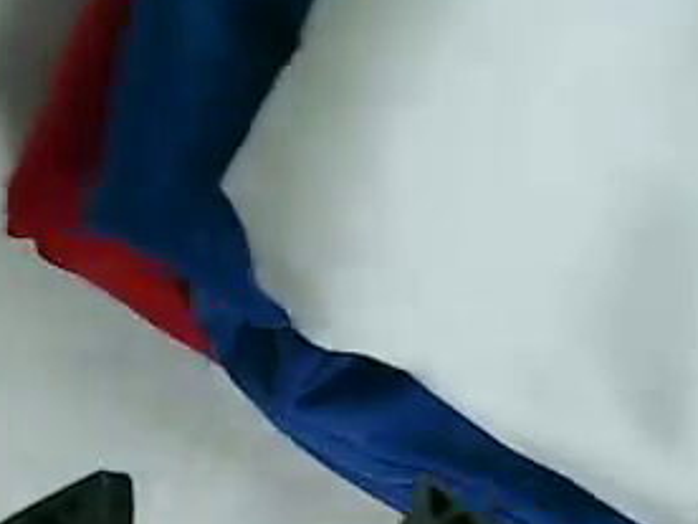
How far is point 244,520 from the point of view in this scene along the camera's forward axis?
0.236 meters

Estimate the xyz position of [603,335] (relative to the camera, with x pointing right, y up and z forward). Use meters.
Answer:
(0.037, -0.011, 0.172)

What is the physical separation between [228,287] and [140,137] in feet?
0.087

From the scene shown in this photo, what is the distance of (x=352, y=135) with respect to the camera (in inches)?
6.04

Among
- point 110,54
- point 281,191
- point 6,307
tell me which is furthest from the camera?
point 6,307

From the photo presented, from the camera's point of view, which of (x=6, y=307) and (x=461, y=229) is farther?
(x=6, y=307)

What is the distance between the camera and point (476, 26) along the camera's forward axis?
0.159 metres

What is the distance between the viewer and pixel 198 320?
0.621 feet

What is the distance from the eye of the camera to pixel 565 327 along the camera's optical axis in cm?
17.0

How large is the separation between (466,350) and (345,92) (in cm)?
4.0

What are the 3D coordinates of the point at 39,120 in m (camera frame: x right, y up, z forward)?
(-0.051, 0.024, 0.185)

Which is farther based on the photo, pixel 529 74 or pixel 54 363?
pixel 54 363

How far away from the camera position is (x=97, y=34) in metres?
0.184

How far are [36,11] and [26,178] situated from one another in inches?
1.57

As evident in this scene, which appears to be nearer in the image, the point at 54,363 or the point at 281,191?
the point at 281,191

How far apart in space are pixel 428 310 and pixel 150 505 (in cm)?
9.8

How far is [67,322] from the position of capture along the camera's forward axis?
220mm

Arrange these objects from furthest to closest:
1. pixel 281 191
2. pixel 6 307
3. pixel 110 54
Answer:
pixel 6 307 → pixel 110 54 → pixel 281 191

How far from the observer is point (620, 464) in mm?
172

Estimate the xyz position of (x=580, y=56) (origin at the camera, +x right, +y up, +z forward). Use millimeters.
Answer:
(32, 28, 168)

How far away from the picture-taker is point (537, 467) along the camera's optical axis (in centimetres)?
19.4
